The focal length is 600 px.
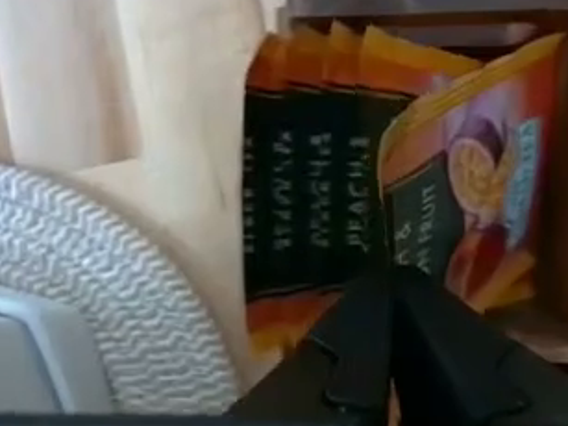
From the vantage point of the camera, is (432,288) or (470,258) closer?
(432,288)

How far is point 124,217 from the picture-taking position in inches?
7.82

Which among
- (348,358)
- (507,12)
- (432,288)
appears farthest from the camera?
(507,12)

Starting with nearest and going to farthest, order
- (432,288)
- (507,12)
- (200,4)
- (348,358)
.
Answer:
(348,358) → (432,288) → (507,12) → (200,4)

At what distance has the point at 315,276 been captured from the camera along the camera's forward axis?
0.122 metres

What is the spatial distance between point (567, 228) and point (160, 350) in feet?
0.413

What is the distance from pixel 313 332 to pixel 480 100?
0.234 ft

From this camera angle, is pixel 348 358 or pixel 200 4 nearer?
pixel 348 358

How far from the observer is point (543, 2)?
0.380 ft

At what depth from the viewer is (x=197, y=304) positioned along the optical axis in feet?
0.629

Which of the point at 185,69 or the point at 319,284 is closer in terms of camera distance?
the point at 319,284

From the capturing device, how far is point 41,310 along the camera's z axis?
0.178 metres

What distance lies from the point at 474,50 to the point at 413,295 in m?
0.064

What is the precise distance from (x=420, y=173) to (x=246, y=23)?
0.306 feet

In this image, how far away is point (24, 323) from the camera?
17.4 centimetres

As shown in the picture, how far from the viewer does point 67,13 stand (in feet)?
0.651

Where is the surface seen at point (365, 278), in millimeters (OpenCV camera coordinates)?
(13, 11, 97)

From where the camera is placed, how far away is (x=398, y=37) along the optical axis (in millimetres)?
122

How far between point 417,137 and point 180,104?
0.316 feet

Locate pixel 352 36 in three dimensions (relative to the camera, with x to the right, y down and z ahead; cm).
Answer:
(1.4, -3.6, 12.1)

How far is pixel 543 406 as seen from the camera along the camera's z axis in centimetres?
5.8

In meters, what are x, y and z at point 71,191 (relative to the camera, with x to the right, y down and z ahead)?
(-0.066, -0.007, 0.196)

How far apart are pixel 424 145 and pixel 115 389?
129 millimetres
